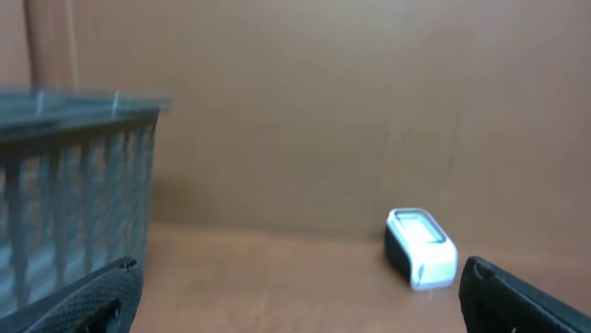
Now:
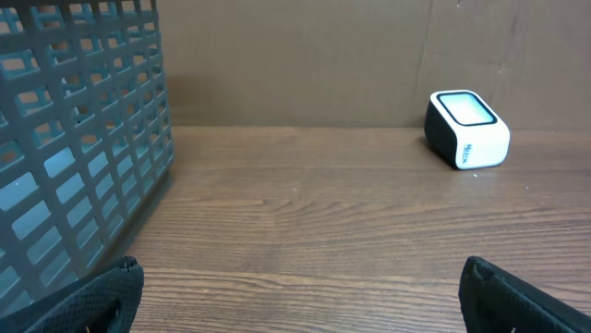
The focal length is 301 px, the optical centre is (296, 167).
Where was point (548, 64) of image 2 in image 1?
[482, 194]
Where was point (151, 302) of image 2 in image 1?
out of view
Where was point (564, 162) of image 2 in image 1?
hidden
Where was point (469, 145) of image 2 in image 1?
[422, 266]
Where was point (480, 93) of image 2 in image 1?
[431, 212]
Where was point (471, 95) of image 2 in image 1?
[423, 214]
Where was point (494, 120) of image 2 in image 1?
[443, 239]
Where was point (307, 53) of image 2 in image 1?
[283, 168]
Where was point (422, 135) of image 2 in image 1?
[382, 249]
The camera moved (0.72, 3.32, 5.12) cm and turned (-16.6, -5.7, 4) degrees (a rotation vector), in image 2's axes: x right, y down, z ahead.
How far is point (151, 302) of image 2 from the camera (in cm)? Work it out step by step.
Match in image 1: out of view, so can't triangulate
Depth by eye: about 27.7 cm
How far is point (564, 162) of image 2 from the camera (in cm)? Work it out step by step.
Match in image 1: hidden, so can't triangulate
Depth by eye: about 47.3 cm
